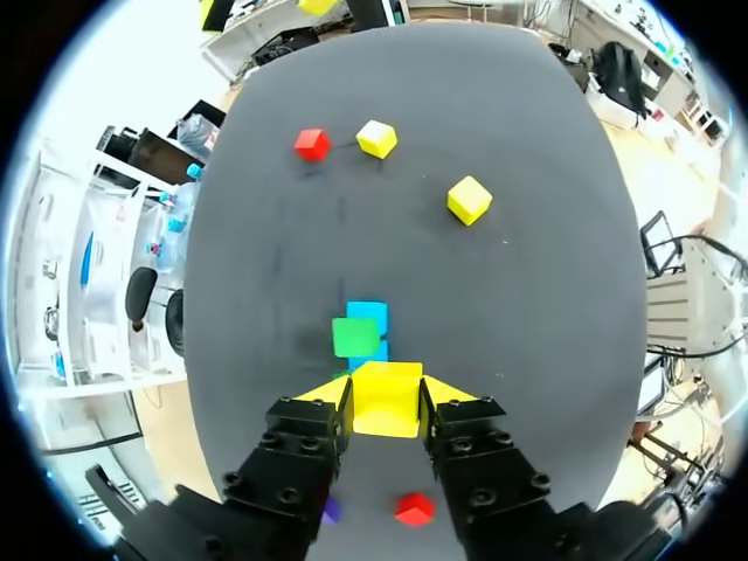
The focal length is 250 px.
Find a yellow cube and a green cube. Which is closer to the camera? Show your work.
Yellow cube: at (378, 137), depth ≈ 22.8 cm
Green cube: at (354, 333), depth ≈ 18.2 cm
Comparison: 18.2 < 22.8
Closer to the camera: green cube
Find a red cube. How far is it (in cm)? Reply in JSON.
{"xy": [312, 145], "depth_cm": 24.6}
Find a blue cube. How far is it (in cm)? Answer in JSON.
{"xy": [359, 309], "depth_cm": 21.4}
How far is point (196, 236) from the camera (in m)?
0.315
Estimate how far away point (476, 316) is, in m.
0.221
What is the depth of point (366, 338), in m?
0.180
